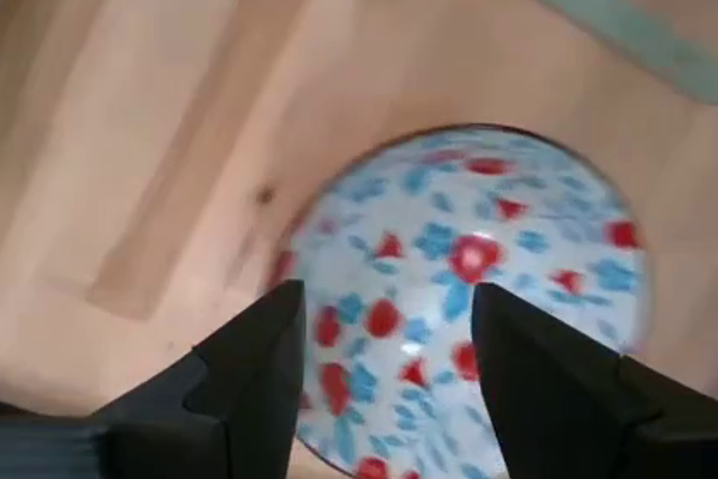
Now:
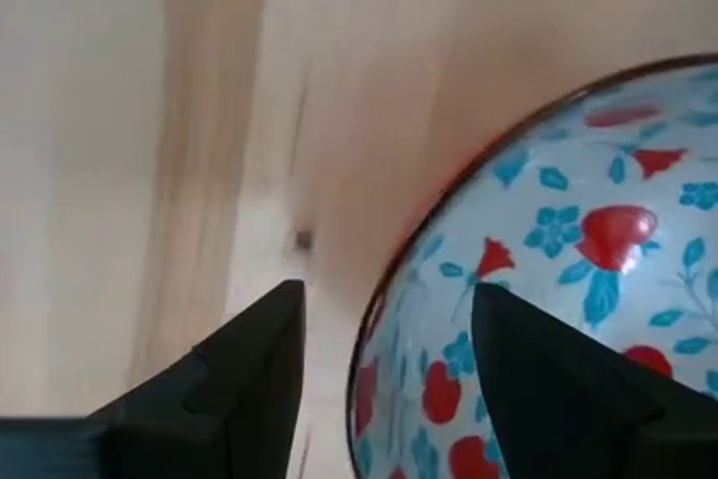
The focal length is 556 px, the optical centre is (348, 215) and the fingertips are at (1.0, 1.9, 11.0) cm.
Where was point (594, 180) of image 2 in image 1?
[469, 212]
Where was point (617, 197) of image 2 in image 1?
[481, 229]
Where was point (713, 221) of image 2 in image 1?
[535, 262]
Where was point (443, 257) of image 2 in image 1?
[354, 232]
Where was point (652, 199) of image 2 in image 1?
[502, 237]
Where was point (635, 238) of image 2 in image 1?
[488, 264]
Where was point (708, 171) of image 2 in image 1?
[536, 224]
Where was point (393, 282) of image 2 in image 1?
[305, 230]
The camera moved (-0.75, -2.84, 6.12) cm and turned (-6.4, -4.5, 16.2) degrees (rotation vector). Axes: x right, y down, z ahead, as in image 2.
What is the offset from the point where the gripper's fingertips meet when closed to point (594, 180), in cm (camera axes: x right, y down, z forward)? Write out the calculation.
Same point in image 1: (469, 212)
Lens distortion: small
Without the rotation = (469, 212) rotated by (6.4, 4.5, -16.2) degrees = (502, 109)
Parallax in x = 502 - 594 = -92 px
Pixels from centre = 502 - 348 = 154 px
Depth = (focal length × move right - pixels from centre × move ahead) / parallax = (556 × (-0.75) - 154 × 6.12) / (-92) = (-417 - 942.48) / (-92) = -1359.48 / (-92) = 14.8 cm
Right of the camera = (x - centre x) × depth / focal length = (594 - 348) × 14.8 / 556 = 6.5 cm
Down from the camera = (y - centre y) × depth / focal length = (180 - 215) × 14.8 / 556 = -0.9 cm
From the fingertips = (right, down, depth) - fingertips = (6.5, -0.9, 14.8) - (1.0, 1.9, 11.0) = (5.5, -2.8, 3.8) cm
Between the fingers? no
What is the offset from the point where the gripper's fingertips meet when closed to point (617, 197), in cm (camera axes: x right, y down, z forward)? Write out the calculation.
Same point in image 1: (481, 229)
Lens distortion: small
Without the rotation = (481, 229) rotated by (6.4, 4.5, -16.2) degrees = (518, 122)
Parallax in x = 518 - 617 = -99 px
Pixels from centre = 518 - 348 = 170 px
Depth = (focal length × move right - pixels from centre × move ahead) / parallax = (556 × (-0.75) - 170 × 6.12) / (-99) = (-417 - 1040.4) / (-99) = -1457.4 / (-99) = 14.7 cm
Right of the camera = (x - centre x) × depth / focal length = (617 - 348) × 14.7 / 556 = 7.1 cm
Down from the camera = (y - centre y) × depth / focal length = (197 - 215) × 14.7 / 556 = -0.5 cm
From the fingertips = (right, down, depth) - fingertips = (7.1, -0.5, 14.7) - (1.0, 1.9, 11.0) = (6.1, -2.4, 3.7) cm
Between the fingers? no
